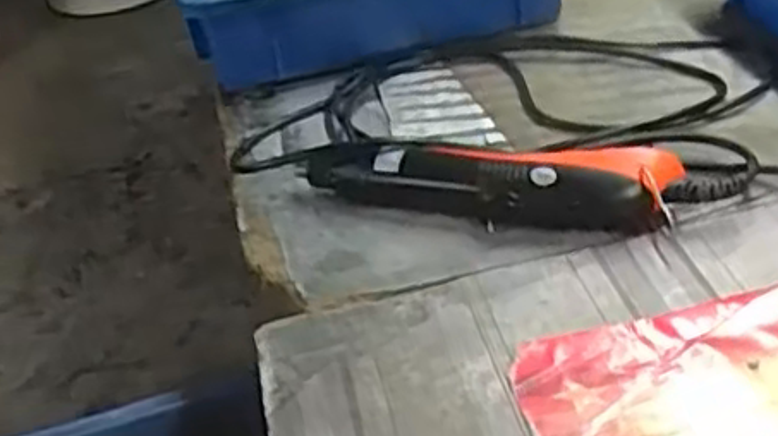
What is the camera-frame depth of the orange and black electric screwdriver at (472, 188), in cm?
56.1
